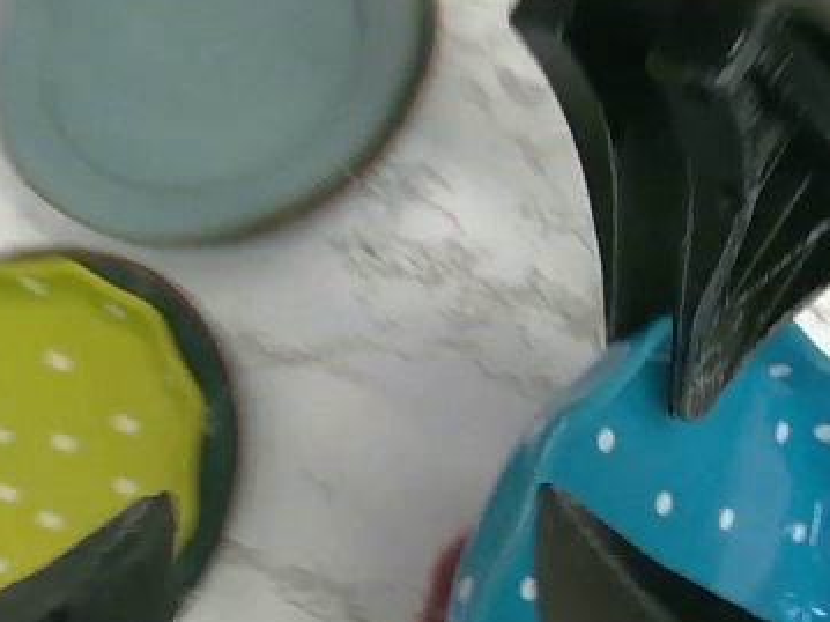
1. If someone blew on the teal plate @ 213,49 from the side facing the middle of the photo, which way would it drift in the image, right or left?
left
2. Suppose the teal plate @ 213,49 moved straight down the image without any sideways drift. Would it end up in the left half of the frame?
yes
